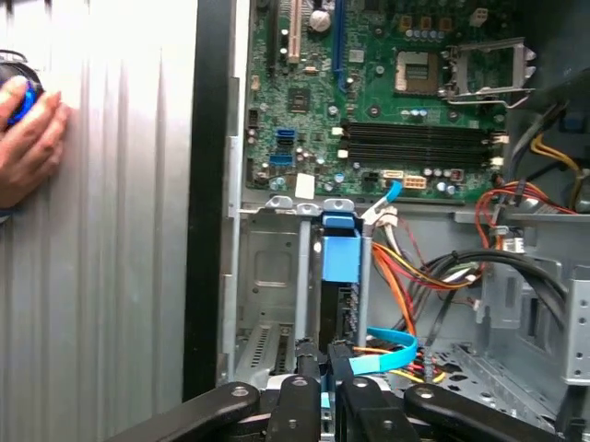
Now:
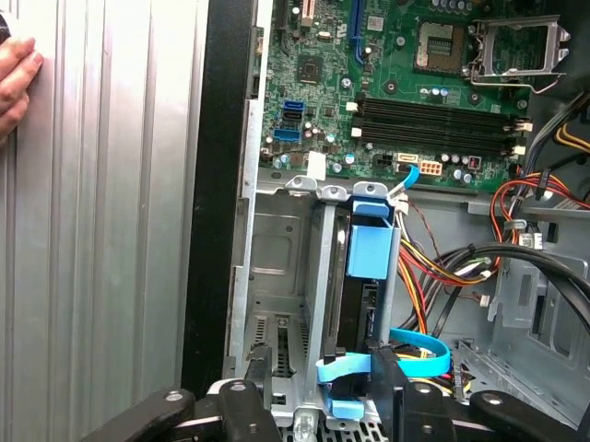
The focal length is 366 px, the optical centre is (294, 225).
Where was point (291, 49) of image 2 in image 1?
[282, 83]
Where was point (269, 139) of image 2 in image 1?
[265, 164]
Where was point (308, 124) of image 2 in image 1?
[299, 149]
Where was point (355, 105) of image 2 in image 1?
[340, 129]
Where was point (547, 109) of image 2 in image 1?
[524, 121]
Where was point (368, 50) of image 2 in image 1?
[350, 80]
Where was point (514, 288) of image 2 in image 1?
[500, 291]
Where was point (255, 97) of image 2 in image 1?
[235, 133]
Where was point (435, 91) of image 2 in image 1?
[415, 112]
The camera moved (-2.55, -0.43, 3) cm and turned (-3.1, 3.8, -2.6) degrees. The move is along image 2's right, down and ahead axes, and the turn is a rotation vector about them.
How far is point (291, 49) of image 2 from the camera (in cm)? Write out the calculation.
Match in image 1: (282, 83)
Lens distortion: small
Without the rotation = (282, 83) rotated by (3.1, -3.8, 2.6) degrees = (264, 58)
Parallax in x = 264 - 291 = -27 px
Pixels from centre = 264 - 294 = -30 px
Depth = (focal length * move right - pixels from centre * move ahead) / parallax = (366 * (-2.55) - (-30) * 3) / (-27) = (-933.3 - (-90)) / (-27) = -843.3 / (-27) = 31.2 cm
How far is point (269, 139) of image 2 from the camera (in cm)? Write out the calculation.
Match in image 1: (265, 164)
Lens distortion: small
Without the rotation = (265, 164) rotated by (3.1, -3.8, 2.6) degrees = (243, 141)
Parallax in x = 243 - 269 = -26 px
Pixels from centre = 243 - 294 = -51 px
Depth = (focal length * move right - pixels from centre * move ahead) / parallax = (366 * (-2.55) - (-51) * 3) / (-26) = (-933.3 - (-153)) / (-26) = -780.3 / (-26) = 30.0 cm
